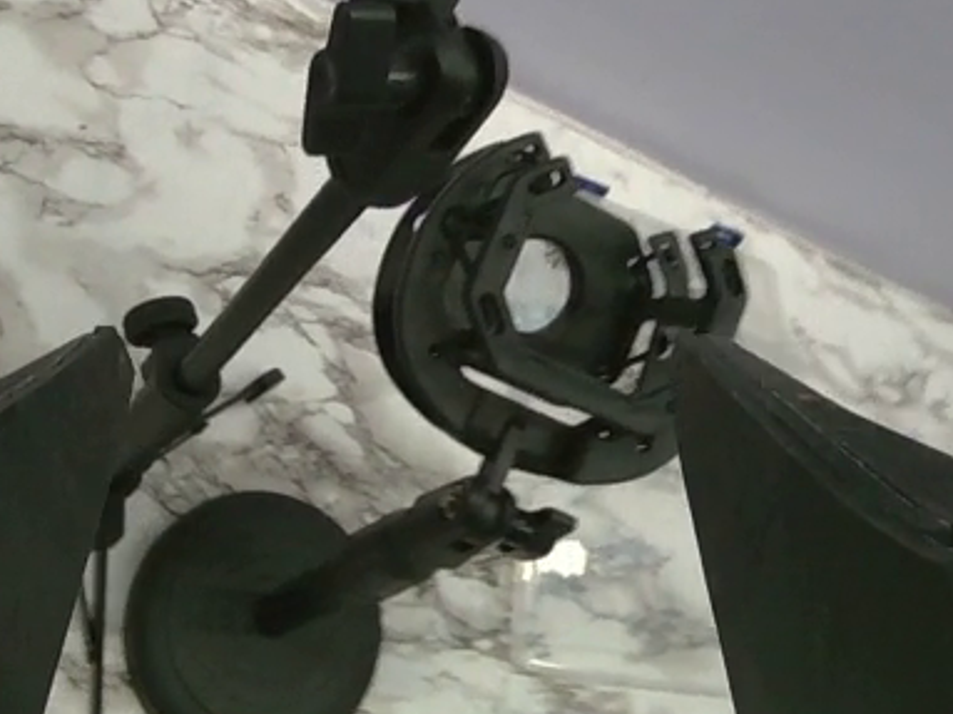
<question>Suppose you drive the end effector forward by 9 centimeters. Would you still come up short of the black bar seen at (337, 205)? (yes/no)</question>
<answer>No</answer>
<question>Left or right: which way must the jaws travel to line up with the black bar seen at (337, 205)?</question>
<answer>To reach the black bar seen at (337, 205), the hand has to go left.</answer>
